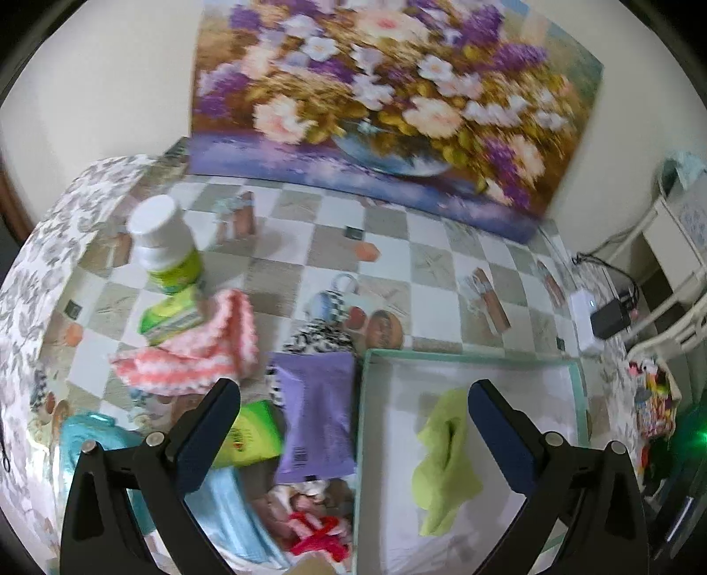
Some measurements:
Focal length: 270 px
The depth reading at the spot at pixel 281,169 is 35.5 centimetres.
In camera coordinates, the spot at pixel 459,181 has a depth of 35.2 centimetres.
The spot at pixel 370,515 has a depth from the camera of 17.9 centimetres.
